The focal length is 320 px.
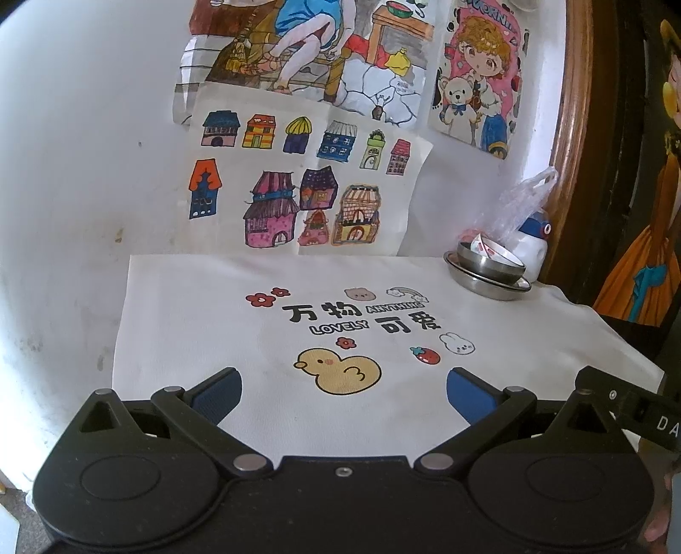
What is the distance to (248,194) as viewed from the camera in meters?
0.418

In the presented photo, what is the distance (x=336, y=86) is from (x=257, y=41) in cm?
13.7

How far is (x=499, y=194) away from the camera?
25.86 inches

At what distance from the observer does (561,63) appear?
19.03 inches

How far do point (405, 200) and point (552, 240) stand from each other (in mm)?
389

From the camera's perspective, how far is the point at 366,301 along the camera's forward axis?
0.394 m

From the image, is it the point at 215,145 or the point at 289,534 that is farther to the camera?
the point at 215,145

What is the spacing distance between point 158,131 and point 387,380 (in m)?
0.396

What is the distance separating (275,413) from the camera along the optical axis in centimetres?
20.9

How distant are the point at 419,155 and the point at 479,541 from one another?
0.559 m

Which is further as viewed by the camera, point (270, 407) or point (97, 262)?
point (97, 262)

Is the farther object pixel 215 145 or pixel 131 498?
pixel 215 145

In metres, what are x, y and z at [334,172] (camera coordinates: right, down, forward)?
(-0.013, -0.186, 0.462)

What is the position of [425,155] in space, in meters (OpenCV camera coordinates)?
(0.141, -0.241, 0.502)

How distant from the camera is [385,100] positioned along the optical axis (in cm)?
43.6

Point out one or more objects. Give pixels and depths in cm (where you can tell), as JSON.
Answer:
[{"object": "white printed cloth", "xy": [213, 307], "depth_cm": 31.2}, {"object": "steel bowl", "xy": [490, 265], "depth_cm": 47.4}, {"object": "wall", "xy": [64, 149]}, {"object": "steel plate", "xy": [485, 286], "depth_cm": 47.8}]

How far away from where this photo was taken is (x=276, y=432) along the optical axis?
0.194 m

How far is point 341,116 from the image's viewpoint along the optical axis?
0.419 metres
